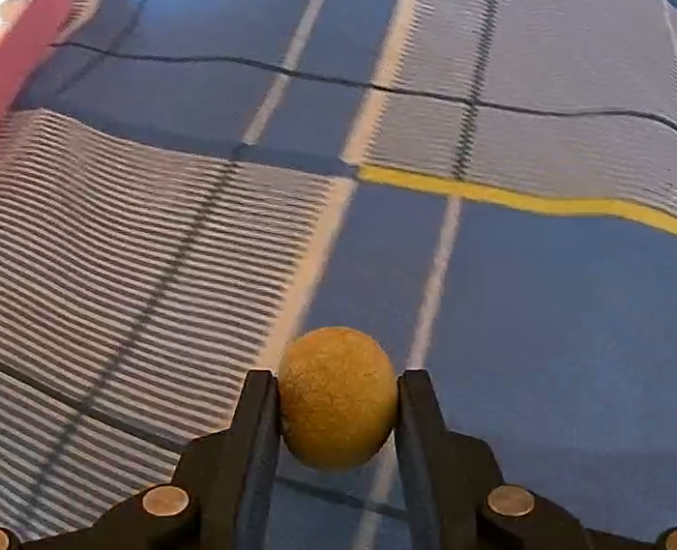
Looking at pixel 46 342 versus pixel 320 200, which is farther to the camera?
pixel 320 200

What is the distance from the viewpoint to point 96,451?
14.6 centimetres

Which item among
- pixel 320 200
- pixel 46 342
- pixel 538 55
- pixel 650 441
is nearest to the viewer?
pixel 650 441

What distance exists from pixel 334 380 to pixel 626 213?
12.6 cm

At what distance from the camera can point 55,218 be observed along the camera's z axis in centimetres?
19.6

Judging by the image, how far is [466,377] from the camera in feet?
0.505

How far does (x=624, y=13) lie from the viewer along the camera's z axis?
0.775ft

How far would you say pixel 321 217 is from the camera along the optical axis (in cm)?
19.1

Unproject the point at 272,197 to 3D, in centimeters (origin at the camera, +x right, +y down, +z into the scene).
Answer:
(-2.2, -2.6, 19.8)

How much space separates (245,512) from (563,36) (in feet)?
0.766

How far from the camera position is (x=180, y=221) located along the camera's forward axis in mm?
193

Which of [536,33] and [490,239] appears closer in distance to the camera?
[490,239]

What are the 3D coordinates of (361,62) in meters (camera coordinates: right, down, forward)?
(0.010, -0.088, 0.237)

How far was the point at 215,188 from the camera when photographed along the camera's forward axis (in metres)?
0.201

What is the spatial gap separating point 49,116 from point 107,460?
158 millimetres

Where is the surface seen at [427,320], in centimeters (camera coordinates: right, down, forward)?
(2.5, 1.3, 16.6)

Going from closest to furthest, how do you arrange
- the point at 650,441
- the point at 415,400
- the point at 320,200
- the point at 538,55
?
the point at 415,400
the point at 650,441
the point at 320,200
the point at 538,55

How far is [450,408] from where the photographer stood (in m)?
0.149

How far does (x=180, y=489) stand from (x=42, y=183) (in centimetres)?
16.7

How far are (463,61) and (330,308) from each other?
5.03 inches

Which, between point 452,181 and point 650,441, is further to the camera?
point 452,181

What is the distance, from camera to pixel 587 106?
21.1cm

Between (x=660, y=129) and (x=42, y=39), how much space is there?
0.939 ft
